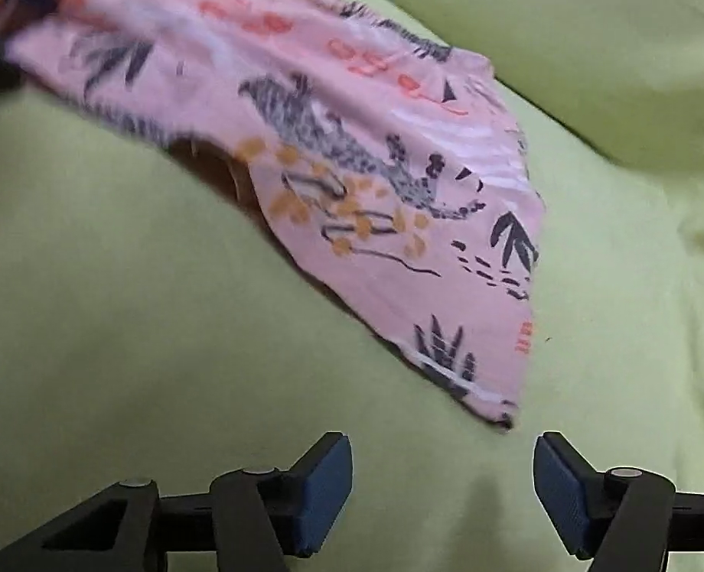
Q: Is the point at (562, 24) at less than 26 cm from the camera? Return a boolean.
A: False
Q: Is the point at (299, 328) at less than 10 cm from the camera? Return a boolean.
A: False
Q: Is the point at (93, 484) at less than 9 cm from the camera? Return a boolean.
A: False
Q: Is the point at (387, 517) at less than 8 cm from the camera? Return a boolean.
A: False
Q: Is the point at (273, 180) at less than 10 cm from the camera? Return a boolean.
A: False
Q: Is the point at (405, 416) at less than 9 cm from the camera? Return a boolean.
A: False
